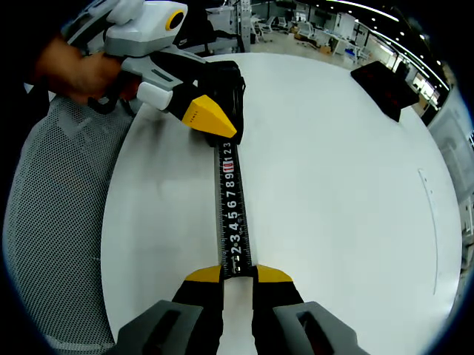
open gripper how much for the tape measure at x=235, y=258? 0.021m
If I'm looking through this camera, how far away is the tape measure at x=235, y=258? 0.107m
